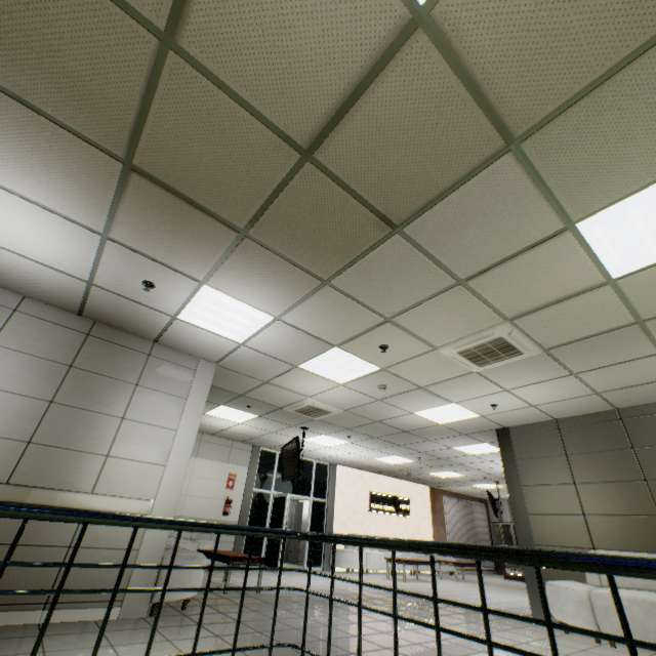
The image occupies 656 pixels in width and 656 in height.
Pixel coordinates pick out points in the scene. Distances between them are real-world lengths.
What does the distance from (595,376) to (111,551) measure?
274 inches

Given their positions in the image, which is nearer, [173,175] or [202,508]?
[173,175]

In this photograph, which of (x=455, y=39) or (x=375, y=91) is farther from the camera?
(x=375, y=91)

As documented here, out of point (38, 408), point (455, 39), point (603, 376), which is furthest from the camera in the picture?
point (603, 376)

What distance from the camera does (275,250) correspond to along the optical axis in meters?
3.24

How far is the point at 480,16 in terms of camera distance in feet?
5.58

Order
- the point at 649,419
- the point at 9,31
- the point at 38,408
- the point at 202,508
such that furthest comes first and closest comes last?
the point at 202,508, the point at 649,419, the point at 38,408, the point at 9,31

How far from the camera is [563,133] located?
2.14 metres

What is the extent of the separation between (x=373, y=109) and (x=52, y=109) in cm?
219

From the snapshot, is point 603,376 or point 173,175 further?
point 603,376

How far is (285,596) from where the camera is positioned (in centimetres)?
587

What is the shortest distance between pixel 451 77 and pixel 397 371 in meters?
4.04

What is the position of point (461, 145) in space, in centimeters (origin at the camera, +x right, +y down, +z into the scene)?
(92, -125, 225)

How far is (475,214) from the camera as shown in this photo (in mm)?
2709

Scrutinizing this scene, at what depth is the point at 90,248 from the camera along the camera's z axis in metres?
3.40

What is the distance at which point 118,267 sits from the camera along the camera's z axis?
11.9 ft

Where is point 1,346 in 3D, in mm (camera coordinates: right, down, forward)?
(-3931, 228, 3949)

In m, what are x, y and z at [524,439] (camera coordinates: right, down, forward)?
(4.14, 2.35, 6.92)

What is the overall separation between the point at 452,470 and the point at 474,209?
11.6 meters

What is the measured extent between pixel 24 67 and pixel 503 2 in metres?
2.81

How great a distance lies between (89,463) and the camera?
13.3ft

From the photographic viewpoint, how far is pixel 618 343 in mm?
4156

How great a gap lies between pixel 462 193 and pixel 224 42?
186cm
